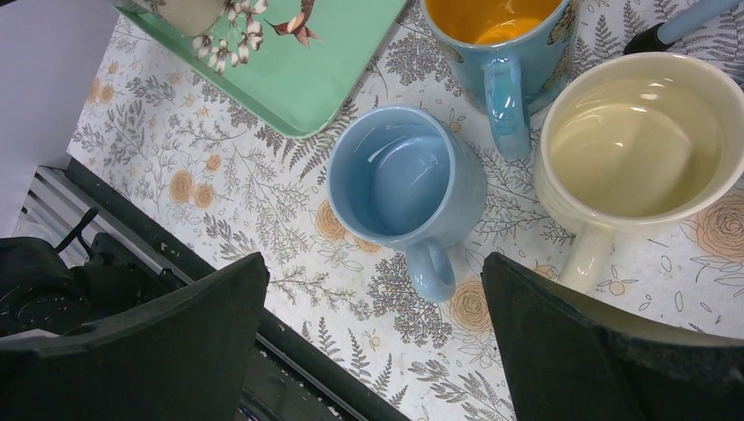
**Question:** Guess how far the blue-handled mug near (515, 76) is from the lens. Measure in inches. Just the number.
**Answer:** 7.9

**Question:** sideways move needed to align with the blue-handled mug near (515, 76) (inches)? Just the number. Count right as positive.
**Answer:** +3.0

